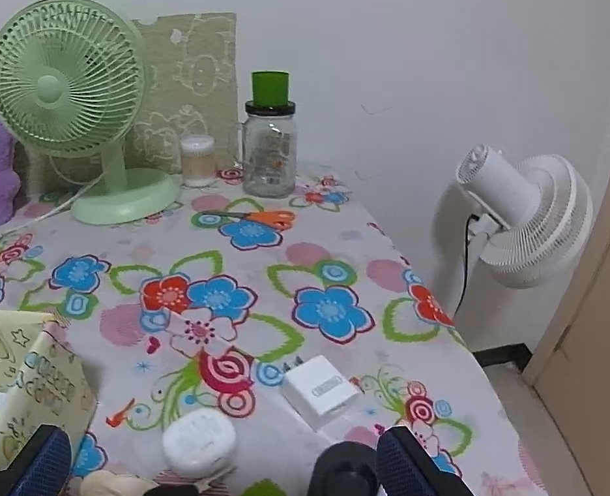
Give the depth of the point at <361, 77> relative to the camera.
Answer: Roughly 68.7 cm from the viewpoint.
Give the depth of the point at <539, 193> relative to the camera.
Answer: Roughly 67.7 cm from the viewpoint.
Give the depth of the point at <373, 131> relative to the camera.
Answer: Roughly 74.8 cm from the viewpoint.
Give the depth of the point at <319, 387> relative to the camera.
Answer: Roughly 27.9 cm from the viewpoint.
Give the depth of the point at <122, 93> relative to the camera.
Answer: Roughly 40.6 cm from the viewpoint.
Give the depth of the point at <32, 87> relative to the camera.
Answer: Roughly 36.0 cm from the viewpoint.
